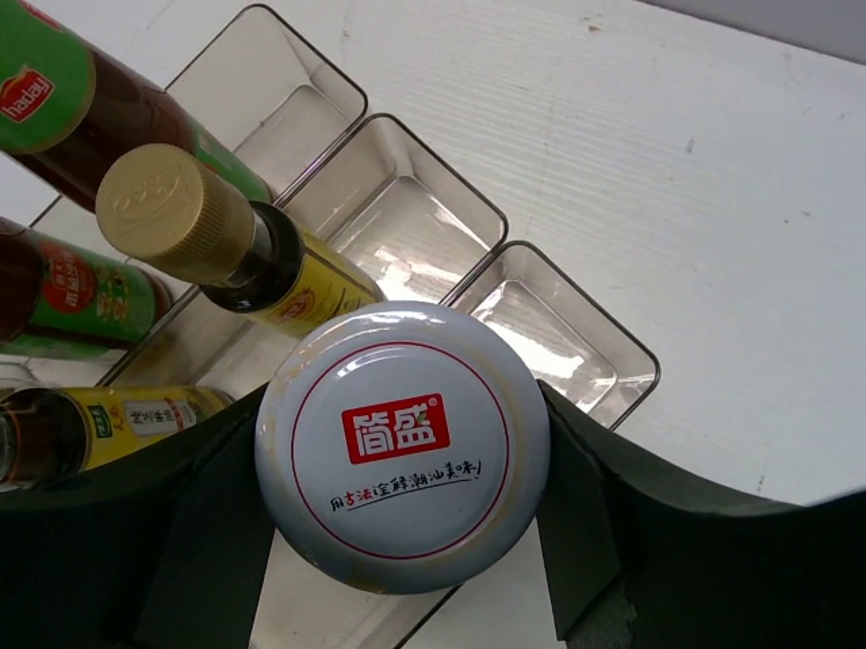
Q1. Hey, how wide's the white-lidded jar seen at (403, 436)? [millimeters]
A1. about 60 mm

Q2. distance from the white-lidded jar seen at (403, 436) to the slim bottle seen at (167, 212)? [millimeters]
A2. about 74 mm

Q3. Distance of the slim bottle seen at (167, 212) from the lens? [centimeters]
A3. about 11.9 cm

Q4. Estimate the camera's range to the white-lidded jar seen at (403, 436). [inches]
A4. about 4.1 in

